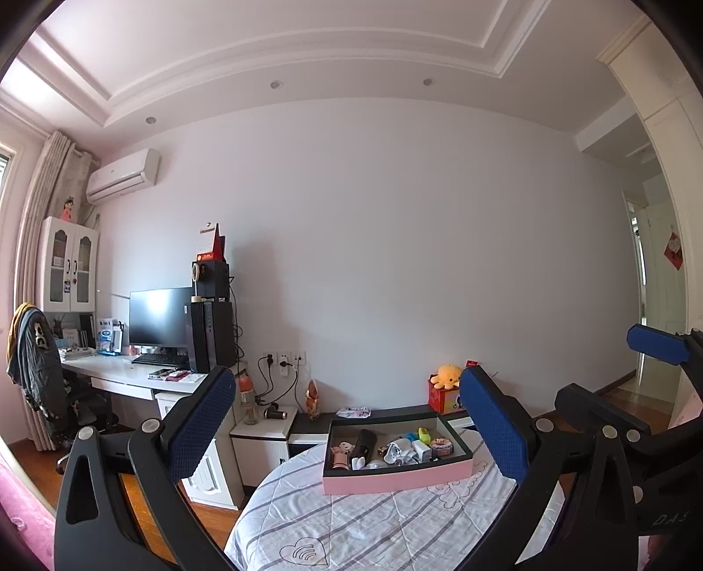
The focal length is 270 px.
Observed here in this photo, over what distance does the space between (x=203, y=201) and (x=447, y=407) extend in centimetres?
203.5

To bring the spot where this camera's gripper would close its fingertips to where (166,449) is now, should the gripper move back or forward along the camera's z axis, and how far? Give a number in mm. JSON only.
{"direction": "back", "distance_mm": 72}

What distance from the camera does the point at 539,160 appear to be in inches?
67.52

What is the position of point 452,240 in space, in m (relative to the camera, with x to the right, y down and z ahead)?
(0.692, -0.318, 1.634)

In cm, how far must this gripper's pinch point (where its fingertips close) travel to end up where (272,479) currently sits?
48.6

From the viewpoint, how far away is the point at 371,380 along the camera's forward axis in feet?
5.091

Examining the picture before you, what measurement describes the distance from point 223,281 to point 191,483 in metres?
1.149

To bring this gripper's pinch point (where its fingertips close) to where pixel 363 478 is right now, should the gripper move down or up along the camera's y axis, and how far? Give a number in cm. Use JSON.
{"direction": "down", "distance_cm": 30.0}

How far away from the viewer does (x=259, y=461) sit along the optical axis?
1.132 meters

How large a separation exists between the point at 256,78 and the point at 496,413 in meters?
2.088

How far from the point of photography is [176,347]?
1377 millimetres

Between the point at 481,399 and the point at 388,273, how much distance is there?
5.060 feet

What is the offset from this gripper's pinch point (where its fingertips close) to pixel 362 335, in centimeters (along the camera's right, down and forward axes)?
(10.1, 23.6, 144.3)

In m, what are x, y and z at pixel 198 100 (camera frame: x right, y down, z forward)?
(-1.111, -1.427, 1.445)

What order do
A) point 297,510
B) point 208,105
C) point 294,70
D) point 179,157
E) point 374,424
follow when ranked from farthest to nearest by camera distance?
point 179,157
point 208,105
point 294,70
point 374,424
point 297,510

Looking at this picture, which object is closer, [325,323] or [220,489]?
[220,489]

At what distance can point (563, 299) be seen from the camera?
1.617 m

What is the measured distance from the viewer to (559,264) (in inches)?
64.59

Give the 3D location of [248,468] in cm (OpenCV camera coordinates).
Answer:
(-51.3, 94.1, 113.1)

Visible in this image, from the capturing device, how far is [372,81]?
1.517 metres

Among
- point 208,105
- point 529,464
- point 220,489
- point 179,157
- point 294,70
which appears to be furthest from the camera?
point 179,157

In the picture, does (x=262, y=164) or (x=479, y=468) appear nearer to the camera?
(x=479, y=468)

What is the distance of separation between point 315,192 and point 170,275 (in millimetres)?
1141

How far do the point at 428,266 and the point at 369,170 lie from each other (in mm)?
739

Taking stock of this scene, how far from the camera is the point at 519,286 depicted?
1619mm

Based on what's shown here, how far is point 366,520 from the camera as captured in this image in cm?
31.2

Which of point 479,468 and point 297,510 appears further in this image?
point 479,468
